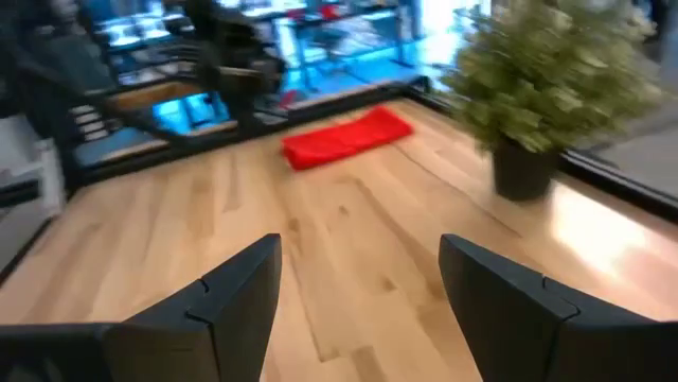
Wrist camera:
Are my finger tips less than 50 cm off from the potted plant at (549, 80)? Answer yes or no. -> yes
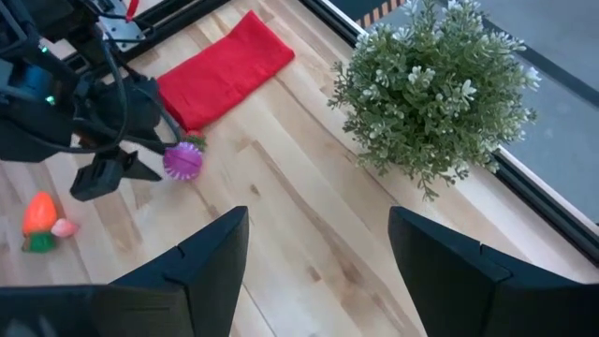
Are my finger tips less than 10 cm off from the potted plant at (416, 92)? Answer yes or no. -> no
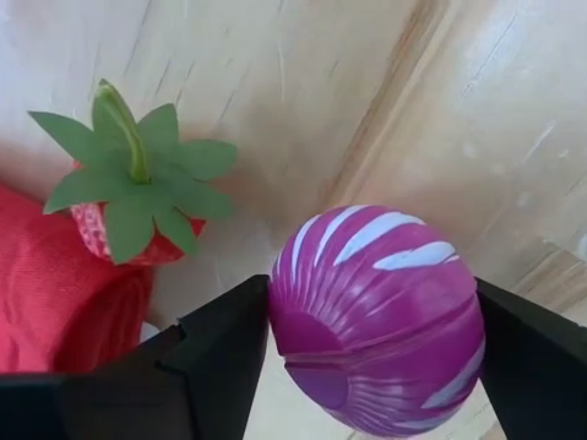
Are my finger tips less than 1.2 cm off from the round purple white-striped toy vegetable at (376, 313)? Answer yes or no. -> no
